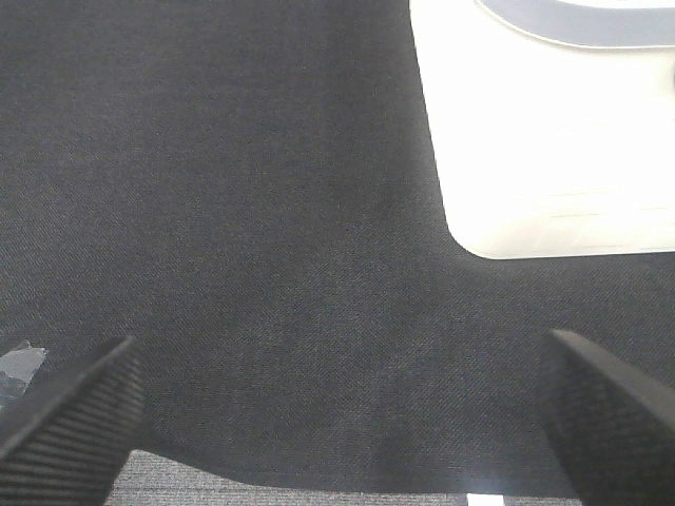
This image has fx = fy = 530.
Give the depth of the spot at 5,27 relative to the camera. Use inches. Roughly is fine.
It's roughly 21 inches from the lens.
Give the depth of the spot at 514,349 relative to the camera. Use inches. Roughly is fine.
It's roughly 14 inches from the lens.
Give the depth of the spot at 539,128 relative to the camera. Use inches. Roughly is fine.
It's roughly 10 inches from the lens.
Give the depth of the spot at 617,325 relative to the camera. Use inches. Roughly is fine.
It's roughly 14 inches from the lens.
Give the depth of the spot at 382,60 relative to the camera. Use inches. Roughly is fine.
It's roughly 20 inches from the lens.
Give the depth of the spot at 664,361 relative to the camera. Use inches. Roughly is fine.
It's roughly 13 inches from the lens.
